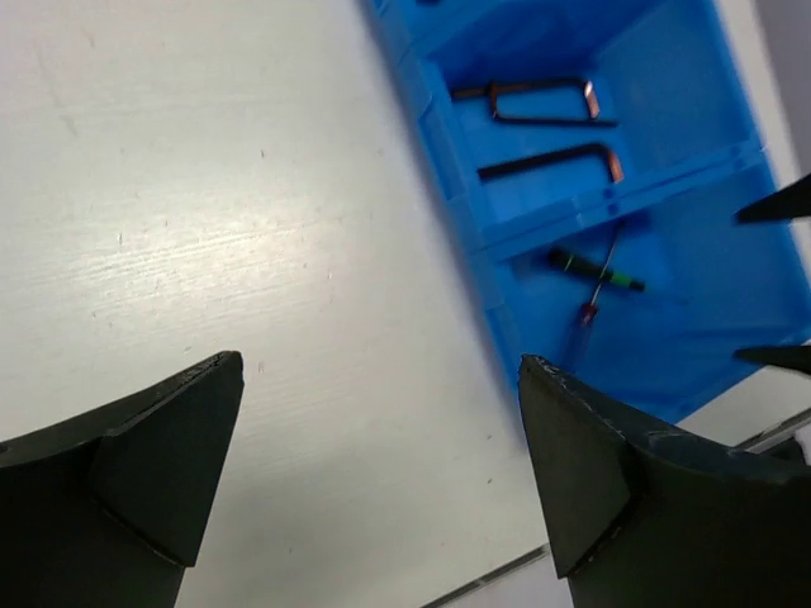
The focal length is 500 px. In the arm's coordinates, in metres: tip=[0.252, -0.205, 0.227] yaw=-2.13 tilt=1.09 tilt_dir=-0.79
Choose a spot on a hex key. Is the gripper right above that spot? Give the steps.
Hex key: at (494, 171)
Spot straight below the gripper: (266, 378)
Gap right in the image ~ 0.178 m
Gap up in the image ~ 0.174 m
Image right, in the arm's axes = (cos(yaw), sin(yaw)) = (cos(-2.13), sin(-2.13)) = (-0.531, -0.848)
Image up, in the arm's axes = (-sin(yaw), cos(yaw)) = (0.848, -0.531)
Move = gap right * image right + gap up * image up = 0.178 * (-0.531, -0.848) + 0.174 * (0.848, -0.531) = (0.053, -0.243) m
New position = tip + move = (0.252, -0.205) + (0.053, -0.243) = (0.305, -0.448) m
Distance to move = sqrt(0.053**2 + (-0.243)**2) = 0.249 m
Lined up (within 0.02 m)? 0.249 >= 0.02, so no
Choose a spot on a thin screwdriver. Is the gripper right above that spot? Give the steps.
Thin screwdriver: at (581, 329)
Spot straight below the gripper: (266, 378)
Gap right in the image ~ 0.265 m
Gap up in the image ~ 0.043 m
Image right, in the arm's axes = (cos(yaw), sin(yaw)) = (cos(-2.13), sin(-2.13)) = (-0.531, -0.848)
Image up, in the arm's axes = (-sin(yaw), cos(yaw)) = (0.848, -0.531)
Move = gap right * image right + gap up * image up = 0.265 * (-0.531, -0.848) + 0.043 * (0.848, -0.531) = (-0.104, -0.248) m
New position = tip + move = (0.252, -0.205) + (-0.104, -0.248) = (0.148, -0.453) m
Distance to move = sqrt((-0.104)**2 + (-0.248)**2) = 0.269 m
Lined up (within 0.02 m)? 0.269 >= 0.02, so no
